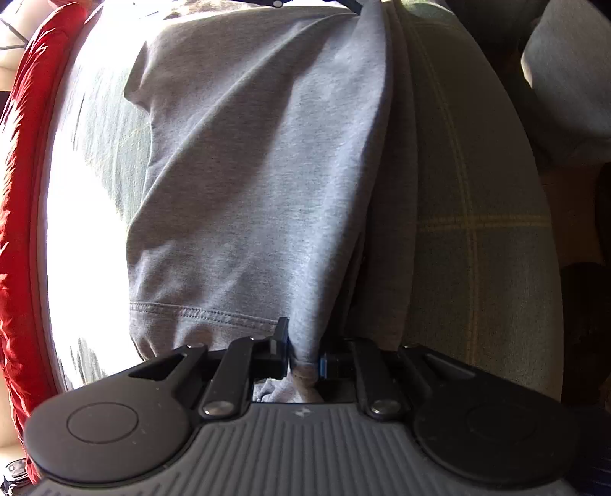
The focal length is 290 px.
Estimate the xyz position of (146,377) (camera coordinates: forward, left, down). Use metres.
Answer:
(0.072, 0.048, 0.036)

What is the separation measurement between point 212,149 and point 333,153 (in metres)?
0.082

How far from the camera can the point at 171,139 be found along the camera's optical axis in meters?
0.215

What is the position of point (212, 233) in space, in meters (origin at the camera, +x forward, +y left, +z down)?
(0.177, 0.058, -0.015)

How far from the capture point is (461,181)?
13.6cm

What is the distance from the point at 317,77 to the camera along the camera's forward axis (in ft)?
0.517

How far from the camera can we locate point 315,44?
161 millimetres

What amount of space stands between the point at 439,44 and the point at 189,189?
19.8 centimetres

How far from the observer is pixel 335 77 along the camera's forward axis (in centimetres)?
15.0

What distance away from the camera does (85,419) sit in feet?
0.146

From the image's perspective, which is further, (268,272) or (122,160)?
(122,160)

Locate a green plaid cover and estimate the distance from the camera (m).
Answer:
[474, 229], 0.133 m

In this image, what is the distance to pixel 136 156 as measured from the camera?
246 mm

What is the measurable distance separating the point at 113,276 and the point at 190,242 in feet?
0.521

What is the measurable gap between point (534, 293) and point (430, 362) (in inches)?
3.74

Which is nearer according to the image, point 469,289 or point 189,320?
point 469,289

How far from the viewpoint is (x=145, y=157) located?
0.238 m

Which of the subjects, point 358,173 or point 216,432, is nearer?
point 216,432
